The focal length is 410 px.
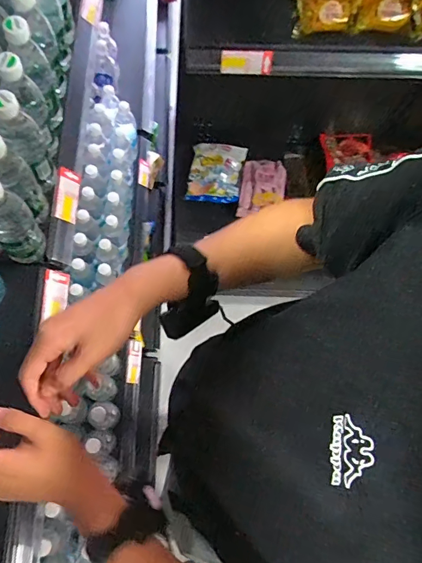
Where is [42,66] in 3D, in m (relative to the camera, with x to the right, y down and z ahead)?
(-0.251, -0.318, 0.600)

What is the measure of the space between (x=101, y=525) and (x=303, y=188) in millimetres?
1155

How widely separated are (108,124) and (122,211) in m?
0.244

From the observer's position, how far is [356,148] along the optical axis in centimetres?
132.5

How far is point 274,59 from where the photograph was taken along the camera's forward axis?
2.536 ft

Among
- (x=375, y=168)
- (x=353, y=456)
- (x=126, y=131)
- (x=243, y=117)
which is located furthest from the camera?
(x=243, y=117)

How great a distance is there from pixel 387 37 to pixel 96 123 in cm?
67.8

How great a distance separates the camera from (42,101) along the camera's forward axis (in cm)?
58.7

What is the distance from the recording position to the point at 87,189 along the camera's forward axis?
3.310 feet

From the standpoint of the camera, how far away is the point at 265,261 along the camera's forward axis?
480 millimetres

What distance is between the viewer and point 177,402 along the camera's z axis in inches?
22.17

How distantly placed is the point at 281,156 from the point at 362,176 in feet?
3.468

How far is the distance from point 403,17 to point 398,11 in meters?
0.013

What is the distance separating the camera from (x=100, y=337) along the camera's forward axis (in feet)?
1.260

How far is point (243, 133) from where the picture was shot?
1.367 m

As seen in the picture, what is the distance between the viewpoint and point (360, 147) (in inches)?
52.19

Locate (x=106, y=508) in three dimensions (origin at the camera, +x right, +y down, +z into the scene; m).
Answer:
(-0.101, 0.218, 0.382)

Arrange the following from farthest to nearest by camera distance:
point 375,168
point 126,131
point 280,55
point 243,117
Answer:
point 243,117
point 126,131
point 280,55
point 375,168

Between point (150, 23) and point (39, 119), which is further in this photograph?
point (150, 23)

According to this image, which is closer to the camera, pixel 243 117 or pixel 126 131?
pixel 126 131

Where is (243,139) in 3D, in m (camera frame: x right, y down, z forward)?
(0.100, -0.467, 1.397)

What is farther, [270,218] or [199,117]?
[199,117]

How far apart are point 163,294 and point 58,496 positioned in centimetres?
21.7
